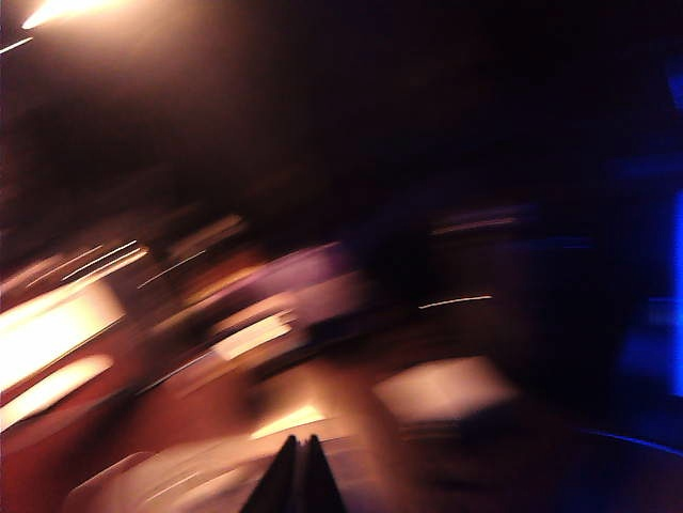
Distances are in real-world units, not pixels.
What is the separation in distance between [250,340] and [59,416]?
0.28 m

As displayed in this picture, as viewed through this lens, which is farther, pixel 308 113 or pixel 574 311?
pixel 308 113

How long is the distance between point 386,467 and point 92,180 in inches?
35.42

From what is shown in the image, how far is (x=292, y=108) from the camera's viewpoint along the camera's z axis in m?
0.88

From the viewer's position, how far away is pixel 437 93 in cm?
82.1

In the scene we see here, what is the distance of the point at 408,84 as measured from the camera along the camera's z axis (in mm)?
824

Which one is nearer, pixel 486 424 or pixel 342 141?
pixel 486 424

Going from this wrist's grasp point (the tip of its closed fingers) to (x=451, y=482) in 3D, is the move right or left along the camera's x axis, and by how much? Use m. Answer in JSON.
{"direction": "right", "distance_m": 0.108}

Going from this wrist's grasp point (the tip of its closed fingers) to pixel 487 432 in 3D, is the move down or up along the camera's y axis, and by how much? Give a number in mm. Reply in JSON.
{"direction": "down", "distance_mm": 146}

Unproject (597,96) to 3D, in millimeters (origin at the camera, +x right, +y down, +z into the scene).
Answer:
(378, -240, 740)

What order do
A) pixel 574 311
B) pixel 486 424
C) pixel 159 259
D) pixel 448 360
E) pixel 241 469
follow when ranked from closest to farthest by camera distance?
pixel 241 469 < pixel 486 424 < pixel 448 360 < pixel 574 311 < pixel 159 259

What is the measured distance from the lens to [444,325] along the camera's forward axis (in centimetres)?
68.6

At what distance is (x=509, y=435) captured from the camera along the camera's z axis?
495 millimetres

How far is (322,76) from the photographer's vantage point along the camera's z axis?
84.8 cm

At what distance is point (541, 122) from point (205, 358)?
2.078 feet

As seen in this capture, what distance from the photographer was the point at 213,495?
41.7 centimetres

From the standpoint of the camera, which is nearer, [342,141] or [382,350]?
[382,350]

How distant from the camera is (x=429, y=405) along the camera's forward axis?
1.701 feet

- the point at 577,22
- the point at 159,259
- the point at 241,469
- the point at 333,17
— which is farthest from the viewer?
the point at 159,259

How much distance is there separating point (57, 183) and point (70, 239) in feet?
0.42

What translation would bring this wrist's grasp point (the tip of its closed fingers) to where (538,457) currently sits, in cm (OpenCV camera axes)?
(19.1, 15.6, 37.0)

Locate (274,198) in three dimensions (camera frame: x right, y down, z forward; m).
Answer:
(-0.143, -0.111, 0.953)

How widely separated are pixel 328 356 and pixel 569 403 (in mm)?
308

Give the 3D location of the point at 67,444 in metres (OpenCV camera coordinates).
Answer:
(-0.359, 0.242, 0.624)

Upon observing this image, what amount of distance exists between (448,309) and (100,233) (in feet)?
2.67

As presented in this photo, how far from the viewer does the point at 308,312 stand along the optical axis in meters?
0.71

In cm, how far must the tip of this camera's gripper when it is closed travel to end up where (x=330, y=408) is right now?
51.1
